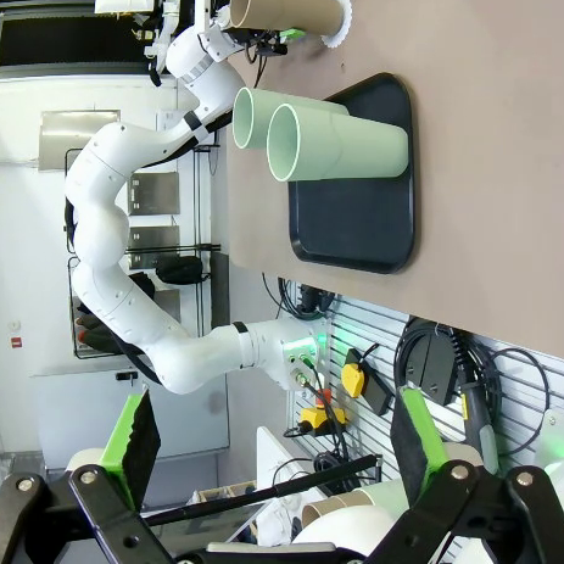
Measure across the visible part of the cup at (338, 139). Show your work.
Physical span ≈ 7.4 cm
Opposite edges: (338, 113), (338, 178)
Span in the image = 178 - 113 = 65 px
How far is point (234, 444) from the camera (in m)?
4.382
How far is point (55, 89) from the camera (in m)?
3.789
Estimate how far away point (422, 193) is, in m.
0.496
